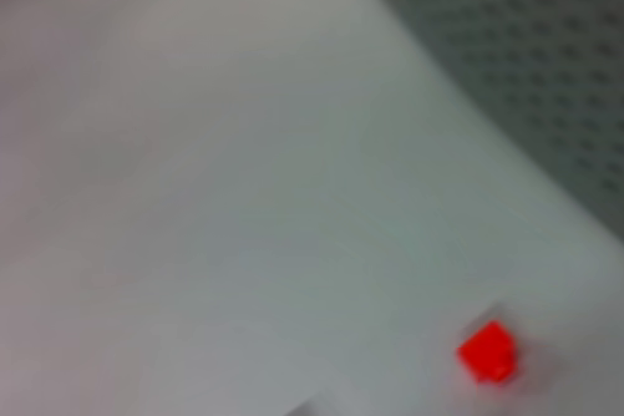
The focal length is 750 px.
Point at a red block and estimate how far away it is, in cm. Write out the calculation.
Position in the image: (486, 354)
Endpoints: (475, 334), (509, 378)
Size in pixels = √((509 − 475)² + (378 − 334)²) = 56 px
Physical size ≈ 1.7 cm
Depth = focal length × physical size ÷ size in pixels = 750 × 1.7 ÷ 56 = 22.8 cm
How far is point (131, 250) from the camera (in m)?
0.28
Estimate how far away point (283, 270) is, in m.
0.27
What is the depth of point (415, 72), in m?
0.29
